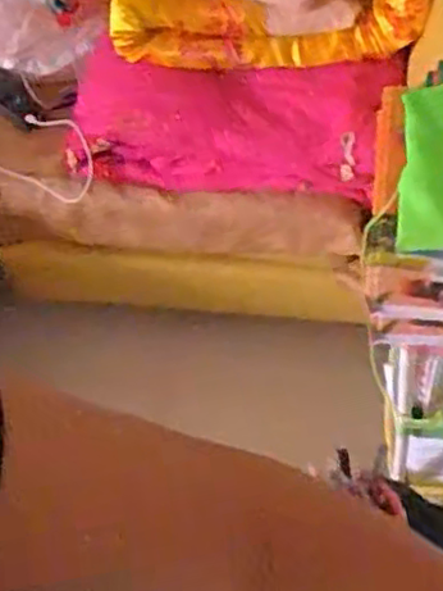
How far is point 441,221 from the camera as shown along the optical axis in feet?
2.484

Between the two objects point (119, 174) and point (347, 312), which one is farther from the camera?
point (347, 312)

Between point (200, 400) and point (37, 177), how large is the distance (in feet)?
1.848

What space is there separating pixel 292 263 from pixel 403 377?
17.52 inches

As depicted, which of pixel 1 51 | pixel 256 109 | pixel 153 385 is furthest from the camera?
pixel 153 385

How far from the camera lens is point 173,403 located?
1696 millimetres

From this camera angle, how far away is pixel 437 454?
1177mm

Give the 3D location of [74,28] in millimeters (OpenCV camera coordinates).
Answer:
(-259, -468, 1410)

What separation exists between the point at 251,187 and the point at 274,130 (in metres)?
0.102

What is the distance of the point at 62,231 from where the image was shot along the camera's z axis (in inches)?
58.42

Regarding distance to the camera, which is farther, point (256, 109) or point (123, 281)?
point (123, 281)

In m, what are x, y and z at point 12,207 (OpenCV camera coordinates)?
(-0.371, -0.160, 1.475)

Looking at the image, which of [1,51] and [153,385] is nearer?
[1,51]

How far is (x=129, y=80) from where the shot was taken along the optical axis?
138.2 cm

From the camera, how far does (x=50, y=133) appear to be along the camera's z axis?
1.395m

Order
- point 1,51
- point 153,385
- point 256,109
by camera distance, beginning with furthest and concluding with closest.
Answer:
1. point 153,385
2. point 1,51
3. point 256,109

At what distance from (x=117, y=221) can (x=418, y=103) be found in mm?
738

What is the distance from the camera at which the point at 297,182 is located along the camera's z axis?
130.3 centimetres

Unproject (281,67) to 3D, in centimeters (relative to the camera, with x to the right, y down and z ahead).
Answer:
(9.5, -36.8, 128.0)

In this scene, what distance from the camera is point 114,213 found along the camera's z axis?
1427 millimetres

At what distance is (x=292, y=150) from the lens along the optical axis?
4.270ft

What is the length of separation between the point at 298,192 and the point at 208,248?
0.210 m

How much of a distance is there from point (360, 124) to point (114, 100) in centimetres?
42.4
